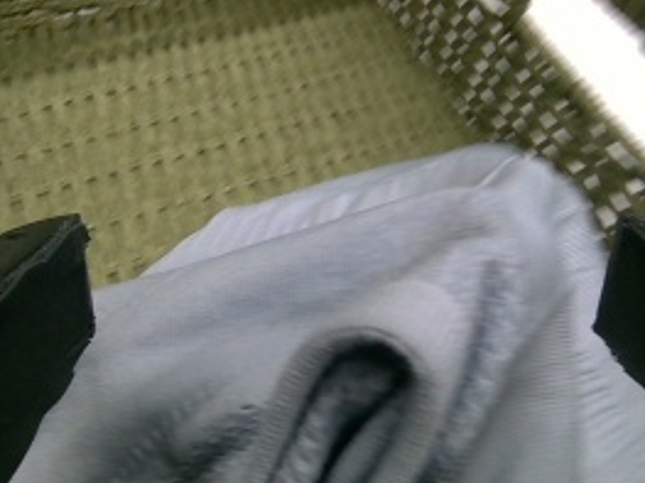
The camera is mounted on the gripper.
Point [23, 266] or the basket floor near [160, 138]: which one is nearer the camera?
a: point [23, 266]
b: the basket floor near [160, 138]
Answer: a
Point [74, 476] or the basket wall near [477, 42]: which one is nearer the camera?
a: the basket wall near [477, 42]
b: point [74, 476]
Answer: b
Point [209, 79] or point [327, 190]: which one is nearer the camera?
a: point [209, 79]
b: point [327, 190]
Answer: b
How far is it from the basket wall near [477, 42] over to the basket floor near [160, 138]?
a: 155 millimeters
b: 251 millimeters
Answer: a
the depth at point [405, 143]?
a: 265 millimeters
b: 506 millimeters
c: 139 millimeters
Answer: a
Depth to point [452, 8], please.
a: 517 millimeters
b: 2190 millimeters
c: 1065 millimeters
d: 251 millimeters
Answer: d
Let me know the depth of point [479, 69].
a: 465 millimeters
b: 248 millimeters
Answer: b
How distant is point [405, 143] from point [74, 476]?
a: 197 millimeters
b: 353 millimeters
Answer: a
